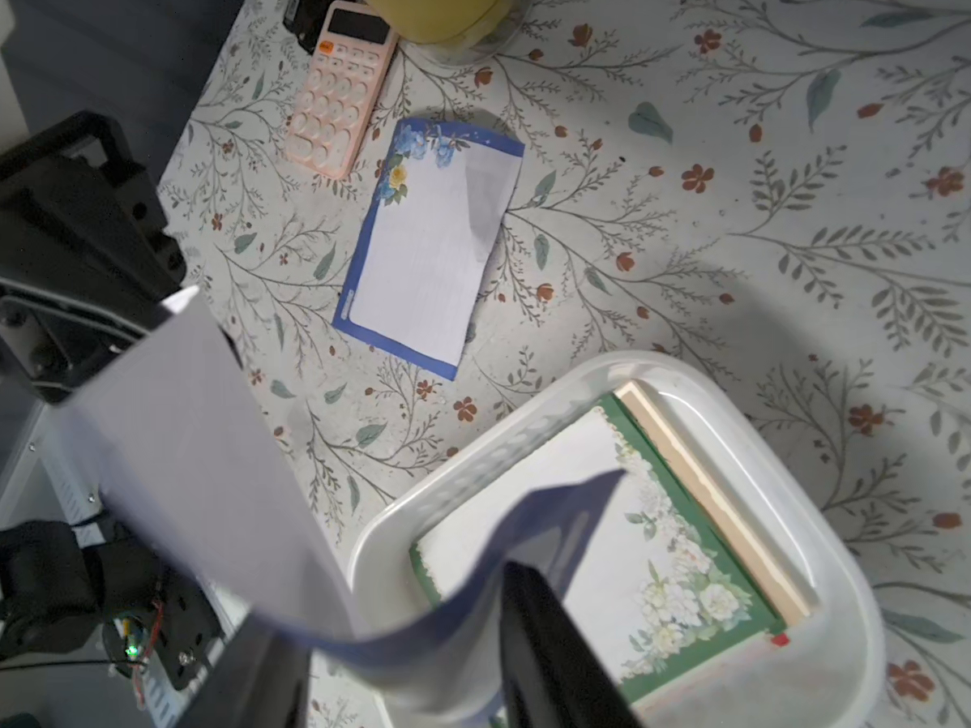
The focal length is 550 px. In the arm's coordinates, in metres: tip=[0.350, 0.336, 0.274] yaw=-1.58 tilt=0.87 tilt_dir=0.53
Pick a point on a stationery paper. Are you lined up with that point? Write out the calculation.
Stationery paper: at (449, 168)
Where the gripper would land if lowered vertically: (416, 597)
Gap right in the picture ≈ -0.117 m (as if seen from straight overhead; perspective puts the point's pixel right of the landing spot)
Gap up in the picture ≈ 0.203 m
Picture right, in the arm's axes = (cos(yaw), sin(yaw)) = (cos(-1.58), sin(-1.58)) = (-0.009, -1.000)
Picture up, in the arm's axes = (-sin(yaw), cos(yaw)) = (1.000, -0.009)
Move = gap right * picture right + gap up * picture up = -0.117 * (-0.009, -1.000) + 0.203 * (1.000, -0.009) = (0.204, 0.115) m
New position = tip + move = (0.350, 0.336) + (0.204, 0.115) = (0.554, 0.451) m
Distance to move = sqrt(0.204^2 + 0.115^2) = 0.234 m
Lined up (within 0.02 m)? 0.234 >= 0.02, so no
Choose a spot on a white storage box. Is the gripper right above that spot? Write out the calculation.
White storage box: at (768, 708)
Where the gripper would land if lowered vertically: (416, 597)
Gap right in the picture ≈ 0.045 m
Gap up in the picture ≈ -0.086 m
Picture right, in the arm's axes = (cos(yaw), sin(yaw)) = (cos(-1.58), sin(-1.58)) = (-0.009, -1.000)
Picture up, in the arm's axes = (-sin(yaw), cos(yaw)) = (1.000, -0.009)
Move = gap right * picture right + gap up * picture up = 0.045 * (-0.009, -1.000) + (-0.086) * (1.000, -0.009) = (-0.086, -0.044) m
New position = tip + move = (0.350, 0.336) + (-0.086, -0.044) = (0.264, 0.292) m
Distance to move = sqrt((-0.086)^2 + (-0.044)^2) = 0.097 m
Lined up (within 0.02 m)? 0.097 >= 0.02, so no
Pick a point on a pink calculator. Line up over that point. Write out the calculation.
Pink calculator: at (352, 57)
Where the gripper would land if lowered vertically: (416, 597)
Gap right in the picture ≈ -0.209 m
Gap up in the picture ≈ 0.322 m
Picture right, in the arm's axes = (cos(yaw), sin(yaw)) = (cos(-1.58), sin(-1.58)) = (-0.009, -1.000)
Picture up, in the arm's axes = (-sin(yaw), cos(yaw)) = (1.000, -0.009)
Move = gap right * picture right + gap up * picture up = -0.209 * (-0.009, -1.000) + 0.322 * (1.000, -0.009) = (0.324, 0.206) m
New position = tip + move = (0.350, 0.336) + (0.324, 0.206) = (0.674, 0.542) m
Distance to move = sqrt(0.324^2 + 0.206^2) = 0.384 m
Lined up already (within 0.02 m)? 0.384 >= 0.02, so no
